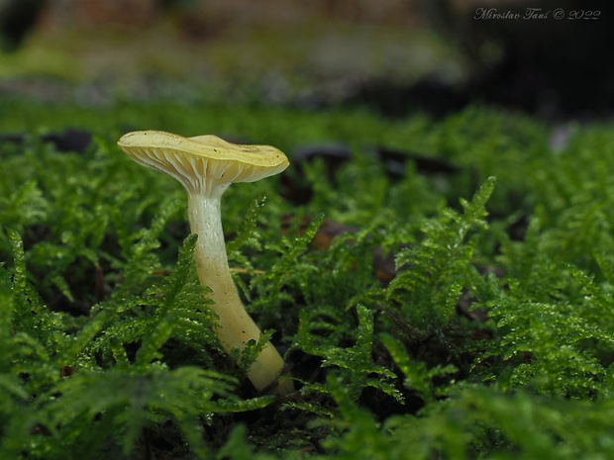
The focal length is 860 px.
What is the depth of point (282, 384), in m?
0.166
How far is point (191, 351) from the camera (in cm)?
16.9
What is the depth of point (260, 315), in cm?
18.5
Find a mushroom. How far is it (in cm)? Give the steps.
Location: (205, 222)
Endpoints: (189, 138), (266, 390)
Size in pixels = sqrt((266 - 189)^2 + (390 - 138)^2) = 264 px
Actual size ≈ 5.1 cm
Distance = focal length * actual size / size in pixels = 860 * 5.1 / 264 = 16.6 cm
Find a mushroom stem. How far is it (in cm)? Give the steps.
Location: (228, 292)
Endpoints: (190, 193), (279, 393)
Size in pixels = sqrt((279 - 190)^2 + (393 - 193)^2) = 219 px
Actual size ≈ 4.3 cm
Distance = focal length * actual size / size in pixels = 860 * 4.3 / 219 = 16.9 cm
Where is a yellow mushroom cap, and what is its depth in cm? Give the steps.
Location: (202, 158)
Endpoints: (117, 142), (287, 166)
Size in pixels = sqrt((287 - 117)^2 + (166 - 142)^2) = 172 px
Actual size ≈ 3.2 cm
Distance = focal length * actual size / size in pixels = 860 * 3.2 / 172 = 16.0 cm
